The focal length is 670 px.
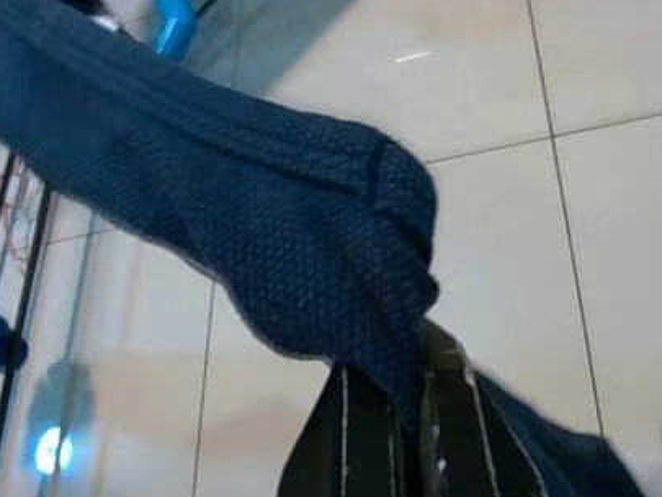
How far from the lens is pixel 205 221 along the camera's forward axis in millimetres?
94

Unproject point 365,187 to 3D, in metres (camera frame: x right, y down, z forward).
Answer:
(0.005, -0.008, 0.087)

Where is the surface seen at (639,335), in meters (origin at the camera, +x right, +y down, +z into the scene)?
(0.378, 0.107, 0.793)

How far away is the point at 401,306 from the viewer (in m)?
0.084

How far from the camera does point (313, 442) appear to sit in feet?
0.250

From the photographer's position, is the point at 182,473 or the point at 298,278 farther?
the point at 182,473

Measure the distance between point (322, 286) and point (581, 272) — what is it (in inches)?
33.04

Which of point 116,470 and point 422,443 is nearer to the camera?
point 422,443

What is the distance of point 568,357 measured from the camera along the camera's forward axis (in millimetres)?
812

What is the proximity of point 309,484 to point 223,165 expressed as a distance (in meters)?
0.047

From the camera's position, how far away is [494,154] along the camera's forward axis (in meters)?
0.980

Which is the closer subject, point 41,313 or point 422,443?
point 422,443

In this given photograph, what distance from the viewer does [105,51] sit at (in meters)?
0.111

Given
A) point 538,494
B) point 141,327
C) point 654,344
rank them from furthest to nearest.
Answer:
point 141,327
point 654,344
point 538,494

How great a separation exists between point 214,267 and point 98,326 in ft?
3.488

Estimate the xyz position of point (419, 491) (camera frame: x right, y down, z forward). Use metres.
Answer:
(0.010, 0.028, 0.076)

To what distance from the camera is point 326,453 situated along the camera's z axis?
0.074 m

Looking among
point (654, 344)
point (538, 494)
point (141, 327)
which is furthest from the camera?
point (141, 327)

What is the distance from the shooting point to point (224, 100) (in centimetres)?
9.9

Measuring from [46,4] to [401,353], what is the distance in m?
0.093

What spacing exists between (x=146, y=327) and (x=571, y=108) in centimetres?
73.4

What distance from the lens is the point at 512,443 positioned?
0.249ft

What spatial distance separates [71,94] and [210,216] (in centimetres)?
3.9
